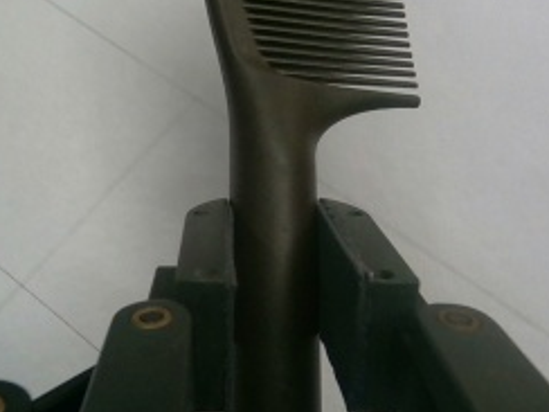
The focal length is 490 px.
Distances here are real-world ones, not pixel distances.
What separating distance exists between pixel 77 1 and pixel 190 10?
0.047 metres

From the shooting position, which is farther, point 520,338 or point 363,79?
point 520,338

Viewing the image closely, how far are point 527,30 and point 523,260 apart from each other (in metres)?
0.105

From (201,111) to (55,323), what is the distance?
0.304ft

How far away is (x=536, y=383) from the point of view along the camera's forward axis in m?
0.061

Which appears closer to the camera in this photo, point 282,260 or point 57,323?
point 282,260

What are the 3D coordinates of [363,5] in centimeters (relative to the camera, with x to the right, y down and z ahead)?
(1.8, -4.1, 10.3)

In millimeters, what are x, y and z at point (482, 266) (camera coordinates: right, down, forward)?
(72, 21, 178)

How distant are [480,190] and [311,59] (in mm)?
118

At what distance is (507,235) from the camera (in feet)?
0.602

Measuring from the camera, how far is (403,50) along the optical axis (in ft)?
0.346

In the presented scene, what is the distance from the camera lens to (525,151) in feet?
0.649

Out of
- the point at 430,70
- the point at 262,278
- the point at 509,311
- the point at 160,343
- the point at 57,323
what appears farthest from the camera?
the point at 430,70

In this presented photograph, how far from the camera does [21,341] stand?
148 mm

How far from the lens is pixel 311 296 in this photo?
0.304ft

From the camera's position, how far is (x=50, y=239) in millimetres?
161

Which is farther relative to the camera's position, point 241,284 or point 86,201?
point 86,201

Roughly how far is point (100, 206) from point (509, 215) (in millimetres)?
148

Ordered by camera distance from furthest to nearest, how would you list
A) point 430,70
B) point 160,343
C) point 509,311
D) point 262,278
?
point 430,70 > point 509,311 > point 262,278 > point 160,343

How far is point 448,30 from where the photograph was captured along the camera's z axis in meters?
0.216

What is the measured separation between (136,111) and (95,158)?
0.080 ft

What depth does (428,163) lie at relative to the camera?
7.51 inches

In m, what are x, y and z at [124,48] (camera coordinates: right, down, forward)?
(-0.061, -0.064, 0.194)
